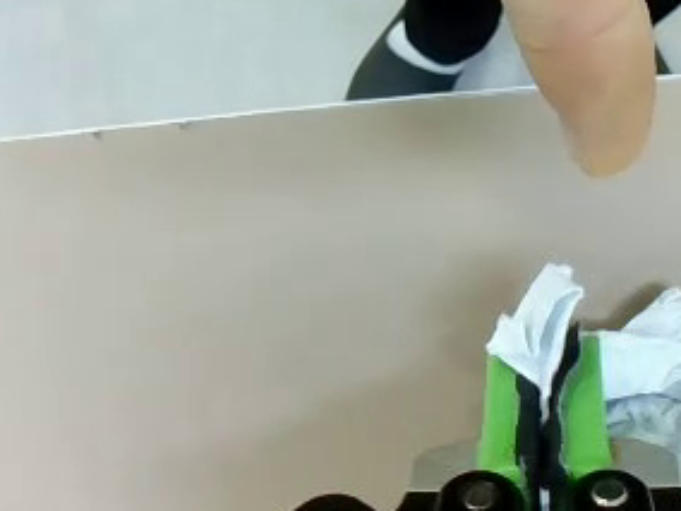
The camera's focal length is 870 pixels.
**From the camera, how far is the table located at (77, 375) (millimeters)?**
~181 millimeters

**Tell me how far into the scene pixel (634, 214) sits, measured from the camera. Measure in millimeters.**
~170 millimeters

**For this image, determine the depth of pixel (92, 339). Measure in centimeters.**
~18.1 centimeters

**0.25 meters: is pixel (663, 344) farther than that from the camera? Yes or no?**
No

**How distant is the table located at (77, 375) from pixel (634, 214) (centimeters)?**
~12.1 centimeters

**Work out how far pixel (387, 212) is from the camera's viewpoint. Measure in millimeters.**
~175 millimeters

